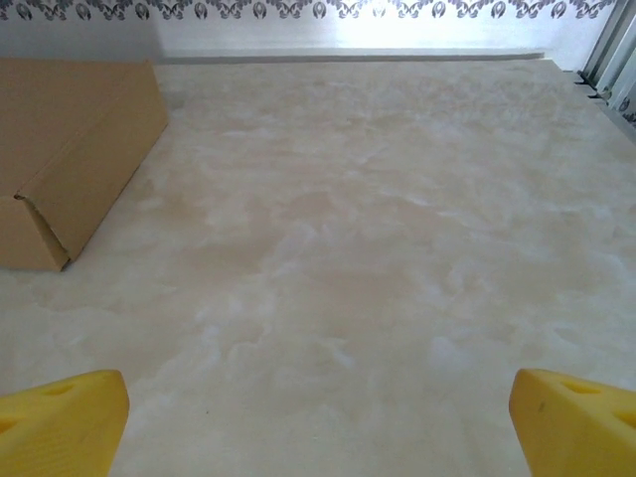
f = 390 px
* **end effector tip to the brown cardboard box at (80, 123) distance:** 9 inches
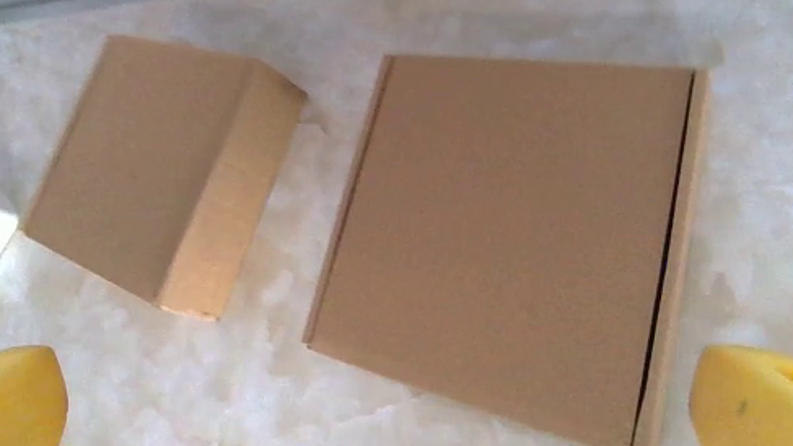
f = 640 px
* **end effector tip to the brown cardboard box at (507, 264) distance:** 7 inches
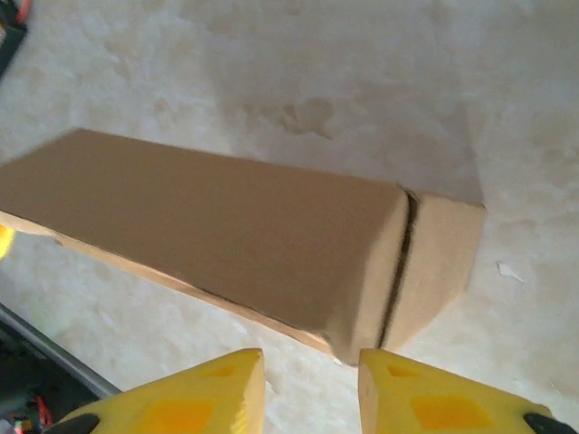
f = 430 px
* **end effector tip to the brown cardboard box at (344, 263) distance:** 1 inch
